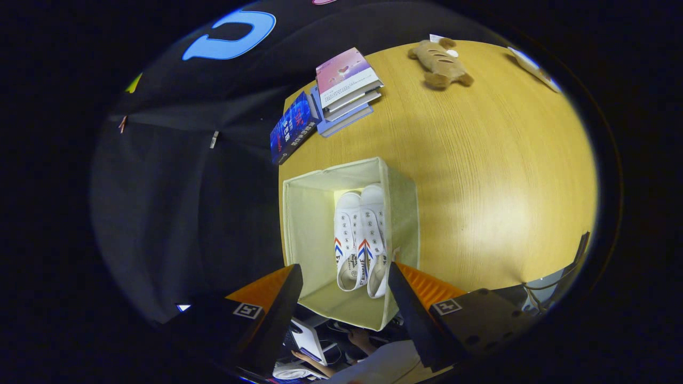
> What's the straight distance from pixel (481,160) over to pixel (214,165) in metres?
1.10
> If you measured straight from pixel (331,239) to pixel (222,214) with a ruler, what would you get in metres?
0.71
> Looking at this photo, what's the depth of pixel (331,239) in metres?
0.41
> Can you measure pixel (388,198) to pixel (425,304) in metres?
0.15
> Pixel (222,214) is how far from the camera in metres?
0.76
